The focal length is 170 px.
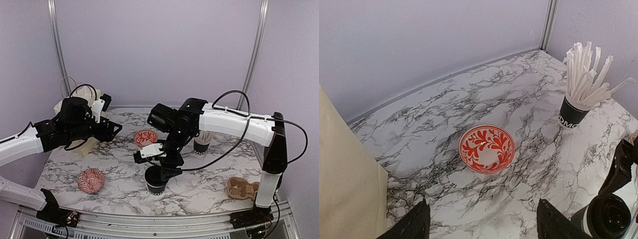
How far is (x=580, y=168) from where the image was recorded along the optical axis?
0.363 metres

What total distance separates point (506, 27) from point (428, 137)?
0.533 meters

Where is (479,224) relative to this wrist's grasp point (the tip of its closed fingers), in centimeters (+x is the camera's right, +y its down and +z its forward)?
(-0.5, 14.6, 19.5)

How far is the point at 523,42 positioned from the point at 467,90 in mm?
414

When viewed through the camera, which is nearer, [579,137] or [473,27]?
[579,137]

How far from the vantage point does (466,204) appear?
0.314 meters

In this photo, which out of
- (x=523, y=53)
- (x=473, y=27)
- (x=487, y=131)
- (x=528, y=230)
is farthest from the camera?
(x=523, y=53)

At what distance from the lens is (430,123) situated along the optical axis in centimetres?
44.7

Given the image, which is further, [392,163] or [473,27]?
[473,27]

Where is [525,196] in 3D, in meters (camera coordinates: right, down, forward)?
(0.092, 0.155, 0.327)

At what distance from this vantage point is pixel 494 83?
56.5 cm

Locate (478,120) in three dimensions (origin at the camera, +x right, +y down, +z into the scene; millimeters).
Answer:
(-9, -6, 458)

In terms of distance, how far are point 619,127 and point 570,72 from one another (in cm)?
34.0

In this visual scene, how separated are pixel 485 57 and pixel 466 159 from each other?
0.475 meters

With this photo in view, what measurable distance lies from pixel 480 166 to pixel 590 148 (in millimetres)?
312

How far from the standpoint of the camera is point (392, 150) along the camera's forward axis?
0.387 meters

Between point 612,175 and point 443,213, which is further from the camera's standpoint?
point 443,213

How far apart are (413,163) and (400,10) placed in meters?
0.414

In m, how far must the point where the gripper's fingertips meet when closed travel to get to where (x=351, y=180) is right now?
0.225

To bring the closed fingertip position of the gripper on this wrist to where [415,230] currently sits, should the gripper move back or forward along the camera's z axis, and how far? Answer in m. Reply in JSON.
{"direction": "back", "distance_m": 0.023}

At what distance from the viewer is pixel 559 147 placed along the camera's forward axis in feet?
1.323

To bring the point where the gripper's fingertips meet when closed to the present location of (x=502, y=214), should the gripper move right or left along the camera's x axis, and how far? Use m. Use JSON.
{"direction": "right", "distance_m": 0.040}

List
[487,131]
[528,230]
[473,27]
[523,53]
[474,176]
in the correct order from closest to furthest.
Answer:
[528,230]
[474,176]
[487,131]
[473,27]
[523,53]

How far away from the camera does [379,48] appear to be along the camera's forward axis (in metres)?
0.396

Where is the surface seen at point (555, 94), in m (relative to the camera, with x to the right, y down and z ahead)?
(0.255, -0.100, 0.543)

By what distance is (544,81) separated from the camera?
0.587 m

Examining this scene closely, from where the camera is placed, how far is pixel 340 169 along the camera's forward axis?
0.560 feet
